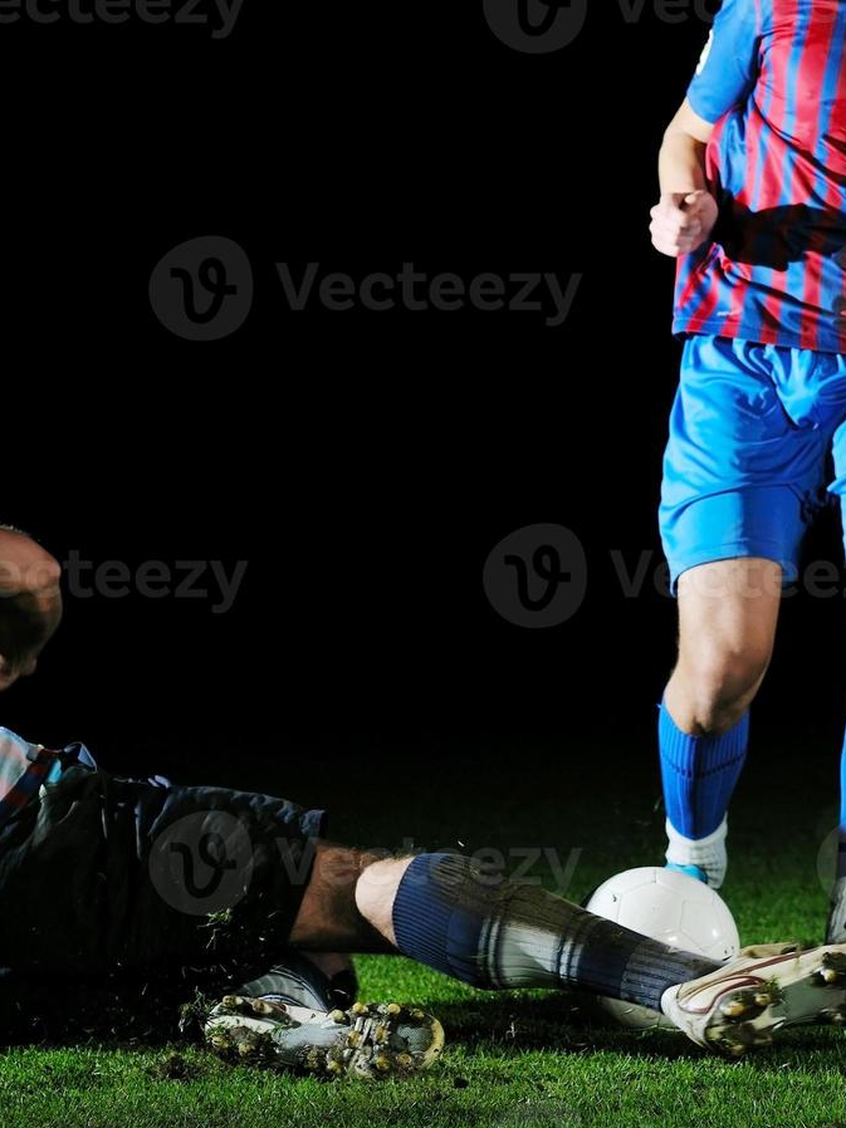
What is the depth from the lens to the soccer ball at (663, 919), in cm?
733.6
